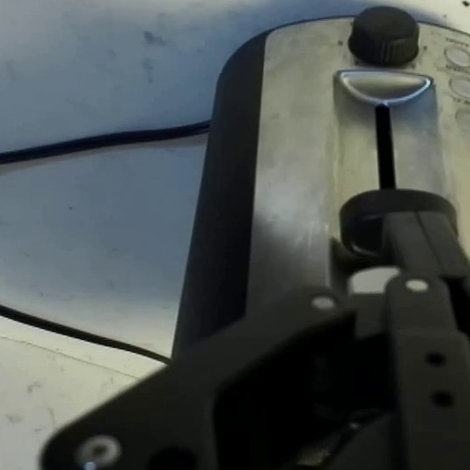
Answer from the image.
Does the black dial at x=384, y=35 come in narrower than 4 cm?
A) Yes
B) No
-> A
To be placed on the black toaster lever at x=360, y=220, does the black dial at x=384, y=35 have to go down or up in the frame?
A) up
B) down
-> B
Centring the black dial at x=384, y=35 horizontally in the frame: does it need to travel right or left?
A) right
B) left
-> B
